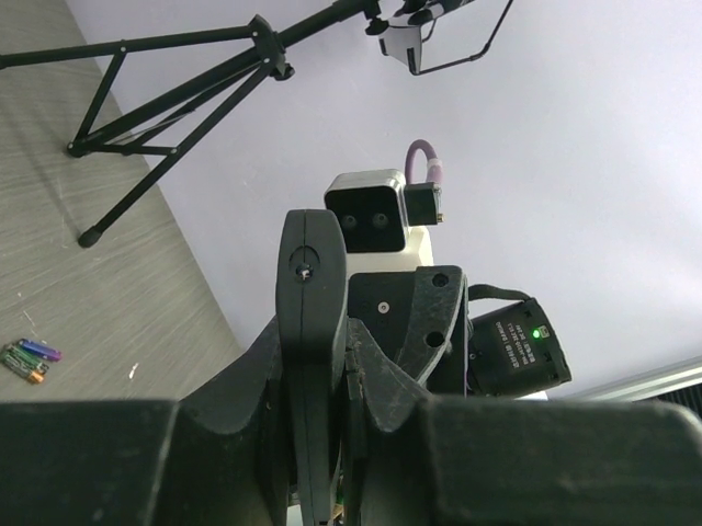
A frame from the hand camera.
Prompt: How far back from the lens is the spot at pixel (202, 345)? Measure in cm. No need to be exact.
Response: Its depth is about 74 centimetres.

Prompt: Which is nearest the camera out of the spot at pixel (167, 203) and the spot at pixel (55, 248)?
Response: The spot at pixel (55, 248) sits closer.

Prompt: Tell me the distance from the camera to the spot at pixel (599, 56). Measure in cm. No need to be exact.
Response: Roughly 74 centimetres.

